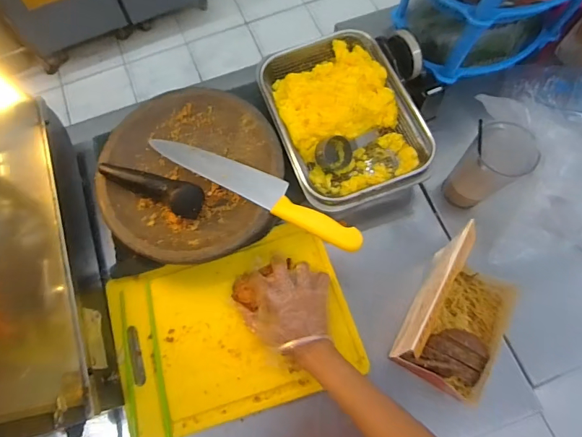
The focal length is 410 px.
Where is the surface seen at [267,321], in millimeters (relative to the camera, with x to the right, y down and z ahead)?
(-34, 141, 577)

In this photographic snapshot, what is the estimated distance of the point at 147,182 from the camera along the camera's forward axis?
2.000 feet

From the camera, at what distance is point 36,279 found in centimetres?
51.1

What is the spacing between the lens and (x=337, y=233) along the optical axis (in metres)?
0.583

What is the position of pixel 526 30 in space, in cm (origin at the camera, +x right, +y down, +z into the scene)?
(44.0, -35.5, 78.4)

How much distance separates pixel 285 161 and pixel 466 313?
34.6 cm

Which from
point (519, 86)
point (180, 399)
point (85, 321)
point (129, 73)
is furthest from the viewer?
point (129, 73)

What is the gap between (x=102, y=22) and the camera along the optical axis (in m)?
1.629

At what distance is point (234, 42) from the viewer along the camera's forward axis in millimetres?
1899

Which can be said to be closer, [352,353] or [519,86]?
[352,353]

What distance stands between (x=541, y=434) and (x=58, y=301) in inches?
56.83

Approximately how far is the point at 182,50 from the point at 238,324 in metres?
1.635

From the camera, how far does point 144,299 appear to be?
62.7 cm

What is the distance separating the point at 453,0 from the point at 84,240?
2.253 feet

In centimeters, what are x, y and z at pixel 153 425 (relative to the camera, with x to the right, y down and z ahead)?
(-19.3, 28.6, 57.5)

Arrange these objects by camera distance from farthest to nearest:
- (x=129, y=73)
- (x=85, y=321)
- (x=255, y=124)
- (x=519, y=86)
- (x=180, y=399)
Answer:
(x=129, y=73)
(x=519, y=86)
(x=255, y=124)
(x=180, y=399)
(x=85, y=321)

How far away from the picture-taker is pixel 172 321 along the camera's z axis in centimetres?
61.6

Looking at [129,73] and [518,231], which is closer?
[518,231]

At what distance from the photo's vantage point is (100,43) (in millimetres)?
1880

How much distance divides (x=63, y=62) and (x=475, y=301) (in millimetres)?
2015

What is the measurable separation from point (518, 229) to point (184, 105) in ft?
1.788

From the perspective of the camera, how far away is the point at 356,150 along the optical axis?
68.8cm

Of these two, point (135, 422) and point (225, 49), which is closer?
point (135, 422)
